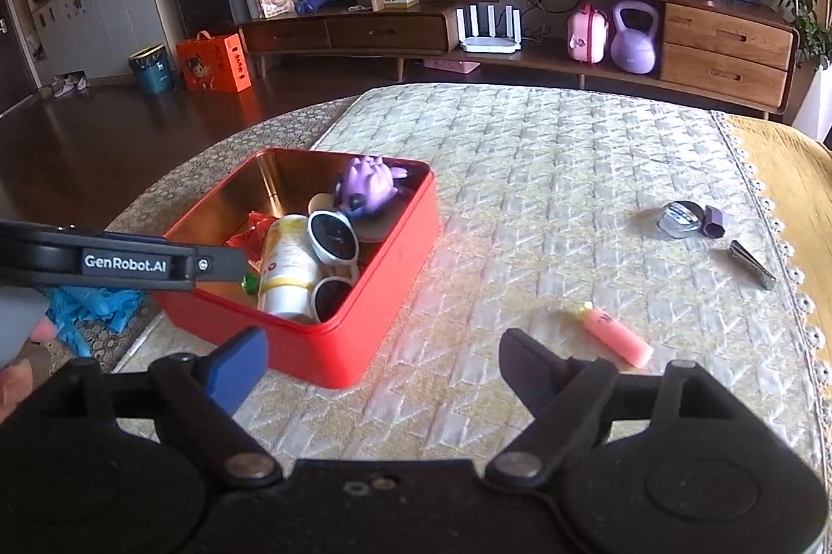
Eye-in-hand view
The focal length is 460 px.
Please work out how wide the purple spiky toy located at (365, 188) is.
43 millimetres
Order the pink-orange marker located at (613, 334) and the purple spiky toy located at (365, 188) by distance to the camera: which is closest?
The pink-orange marker
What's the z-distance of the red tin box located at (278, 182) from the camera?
451 millimetres
